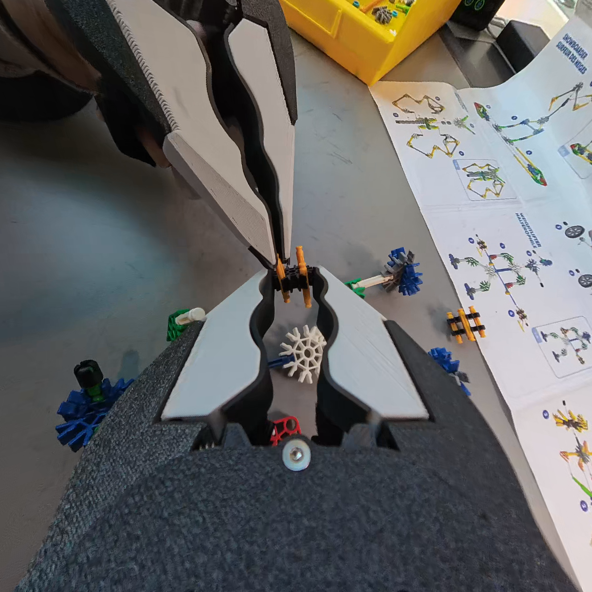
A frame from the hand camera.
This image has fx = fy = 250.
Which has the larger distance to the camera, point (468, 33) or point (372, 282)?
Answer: Point (468, 33)
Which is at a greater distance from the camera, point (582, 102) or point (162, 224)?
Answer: Point (582, 102)
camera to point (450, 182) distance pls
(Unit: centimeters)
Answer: 27.0 cm
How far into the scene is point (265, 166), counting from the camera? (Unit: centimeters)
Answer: 11.2 cm
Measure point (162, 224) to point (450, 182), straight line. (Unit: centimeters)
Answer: 28.9 cm
